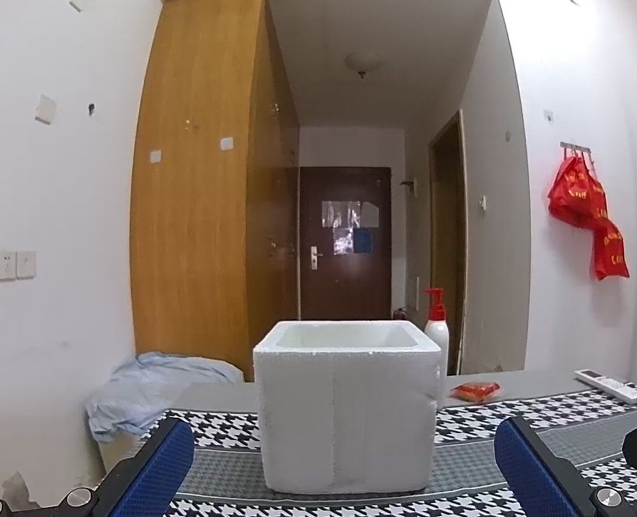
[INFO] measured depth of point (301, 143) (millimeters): 4140
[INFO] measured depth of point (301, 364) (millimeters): 322
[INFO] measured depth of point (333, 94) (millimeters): 3276
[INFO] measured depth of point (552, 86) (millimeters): 1428
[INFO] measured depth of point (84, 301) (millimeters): 1213
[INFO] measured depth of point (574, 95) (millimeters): 1423
